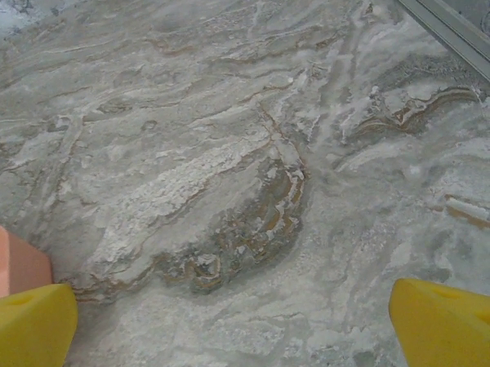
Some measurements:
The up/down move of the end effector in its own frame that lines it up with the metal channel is 71 millimeters up.
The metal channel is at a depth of 238 millimeters.
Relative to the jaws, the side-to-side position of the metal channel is 167 millimeters right.
